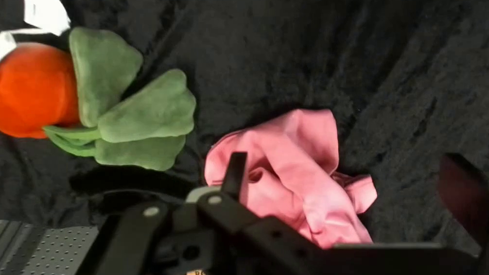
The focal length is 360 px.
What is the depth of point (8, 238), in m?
1.013
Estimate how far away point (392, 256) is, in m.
0.093
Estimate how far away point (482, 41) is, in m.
0.311
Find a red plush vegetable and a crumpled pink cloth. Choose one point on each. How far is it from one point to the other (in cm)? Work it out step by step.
Red plush vegetable: at (28, 89), depth ~ 25.1 cm
Crumpled pink cloth: at (300, 167), depth ~ 31.6 cm
Difference in the image plane ~ 20.6 cm
Depth difference = 31.6 - 25.1 = 6.5 cm
Distance = sqrt(difference in the image plane**2 + depth difference**2) = sqrt(20.6**2 + 6.5**2) = 21.6 cm
